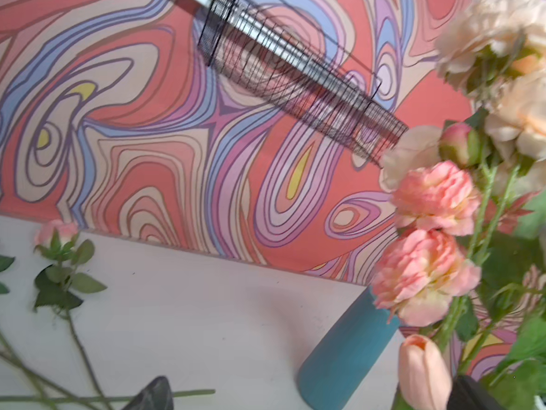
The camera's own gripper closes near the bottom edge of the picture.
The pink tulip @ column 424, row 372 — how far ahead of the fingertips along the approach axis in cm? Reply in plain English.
6.9 cm more.

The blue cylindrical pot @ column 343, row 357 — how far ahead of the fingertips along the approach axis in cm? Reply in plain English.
29.1 cm more.

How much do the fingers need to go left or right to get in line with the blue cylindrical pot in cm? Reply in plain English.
About 5.5 cm to the right, I think.

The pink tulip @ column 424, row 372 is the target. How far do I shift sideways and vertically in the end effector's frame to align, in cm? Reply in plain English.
To center the pink tulip @ column 424, row 372 on the tool axis, the gripper moves 7.1 cm to the right and 7.9 cm down.

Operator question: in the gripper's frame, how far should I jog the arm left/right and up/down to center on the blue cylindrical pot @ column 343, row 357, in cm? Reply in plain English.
You'd move 5.5 cm to the right and 32.5 cm down.

